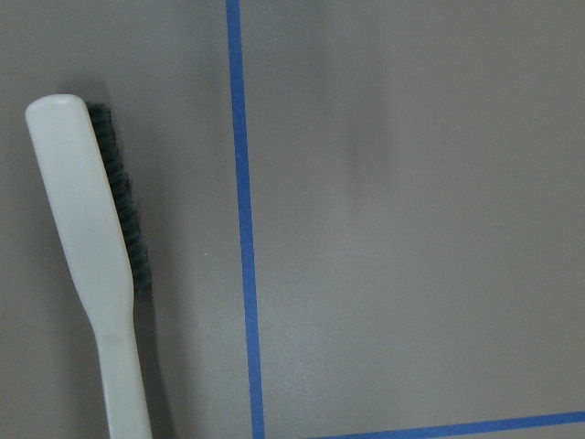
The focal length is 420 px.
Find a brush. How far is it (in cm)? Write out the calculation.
Location: (84, 174)
Opposite edges: (62, 94), (148, 419)
Size in the image = √((148 − 62)² + (419 − 94)²) = 336 px
Real size ≈ 22.0 cm
Distance = focal length × real size / size in the image = 420 × 22.0 / 336 = 27.5 cm
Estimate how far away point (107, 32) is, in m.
0.310
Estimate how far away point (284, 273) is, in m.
0.336
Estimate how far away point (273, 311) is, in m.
0.338
